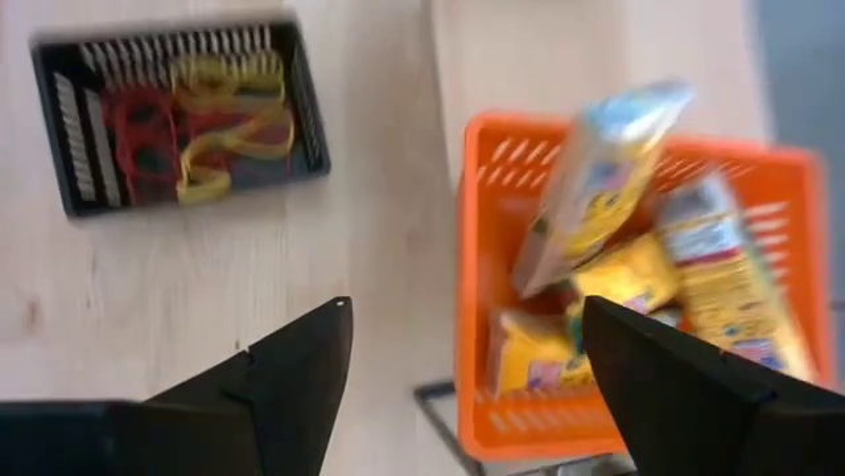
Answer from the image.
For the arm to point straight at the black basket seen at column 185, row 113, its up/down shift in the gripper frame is 0.034 metres up.
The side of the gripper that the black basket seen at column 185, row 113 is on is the left.
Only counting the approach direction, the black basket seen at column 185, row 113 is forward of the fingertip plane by 0.223 metres.
